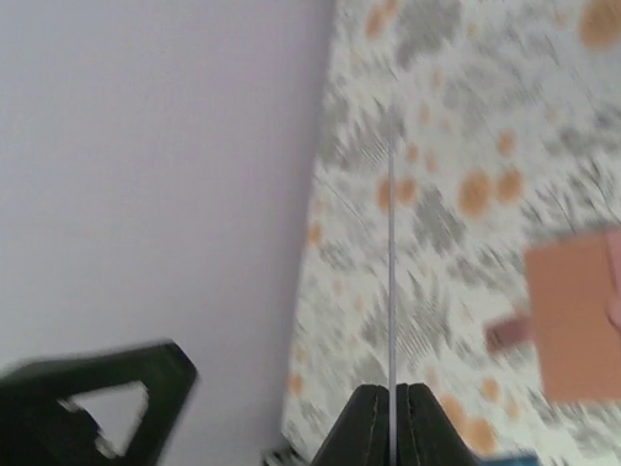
how far away is the spot at (520, 36) from the camera in this shot Answer: 42.1 centimeters.
Roughly how far is the spot at (267, 147) from the spot at (174, 125) in the actual scene? Answer: 12.9 centimeters.
Camera-wise, the spot at (492, 94) or the spot at (174, 125), which is closer? Answer: The spot at (492, 94).
Q: distance between the spot at (83, 206) and the spot at (492, 94)? Answer: 49.8 centimeters.
Which is closer to where the photo was taken from, the spot at (329, 353) or the spot at (44, 390)? Answer: The spot at (44, 390).
Report the depth value at the spot at (83, 206). Answer: 68.1 centimeters.
Straight-line distance, the spot at (44, 390) to the spot at (329, 353)? Answer: 50.1 centimeters.
I'd like the distance from the camera to the spot at (267, 147). Answer: 77.6 centimeters.
